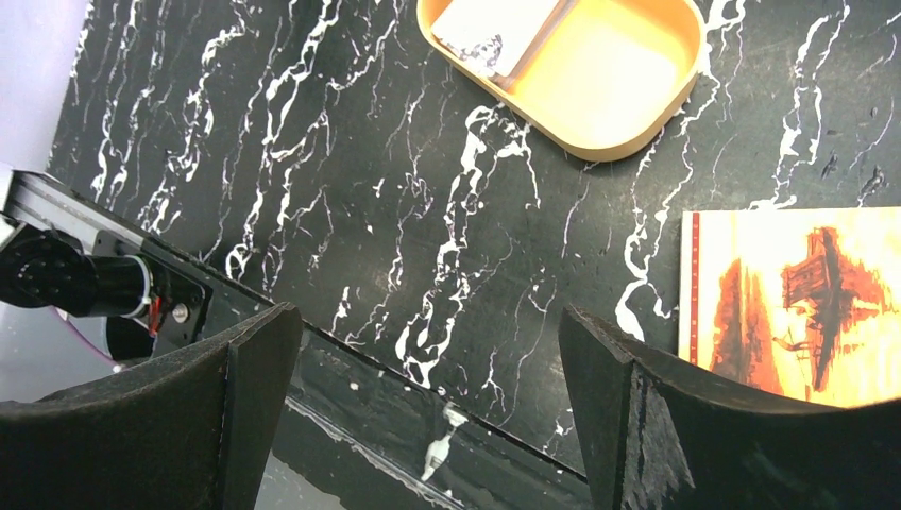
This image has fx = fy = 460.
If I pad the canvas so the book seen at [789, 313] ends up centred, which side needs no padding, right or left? left
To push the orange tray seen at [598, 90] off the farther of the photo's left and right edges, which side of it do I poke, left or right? right
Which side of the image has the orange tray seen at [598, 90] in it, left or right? right
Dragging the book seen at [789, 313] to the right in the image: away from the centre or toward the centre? away from the centre
